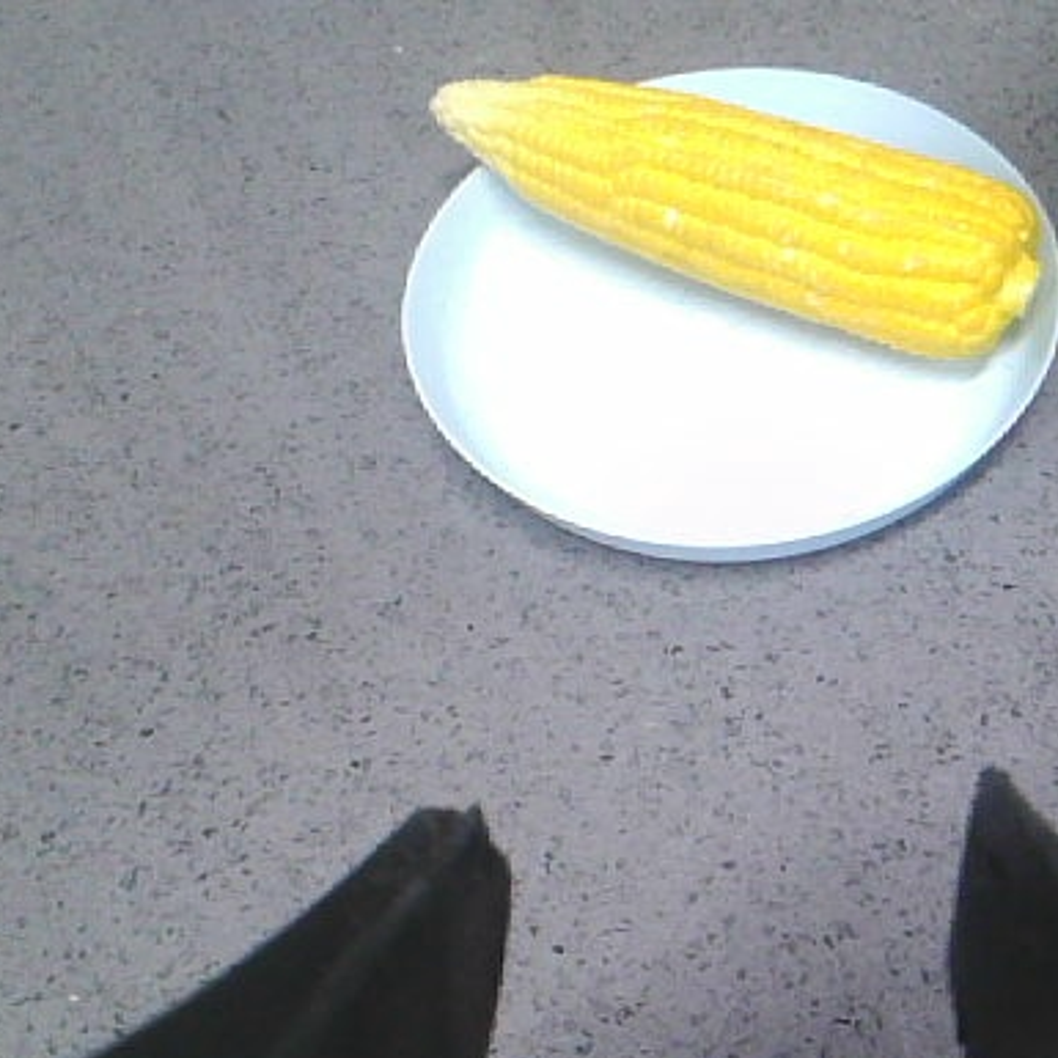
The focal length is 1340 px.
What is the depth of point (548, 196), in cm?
38.7
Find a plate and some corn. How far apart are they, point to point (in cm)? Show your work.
Plate: at (677, 419), depth ≈ 37.0 cm
Corn: at (888, 245), depth ≈ 34.8 cm
Offset across the image ≈ 6.9 cm
Depth offset = 37.0 - 34.8 = 2.2 cm
Total distance = √(offset across the image² + depth offset²) = √(6.9² + 2.2²) = 7.2 cm
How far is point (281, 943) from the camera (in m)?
0.091
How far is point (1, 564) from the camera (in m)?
0.363
